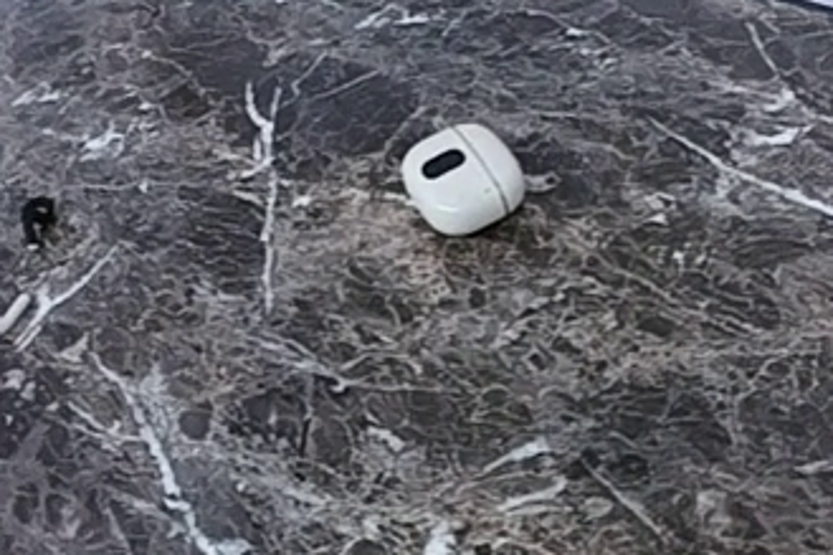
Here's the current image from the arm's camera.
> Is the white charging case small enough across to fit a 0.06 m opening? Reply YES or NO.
YES
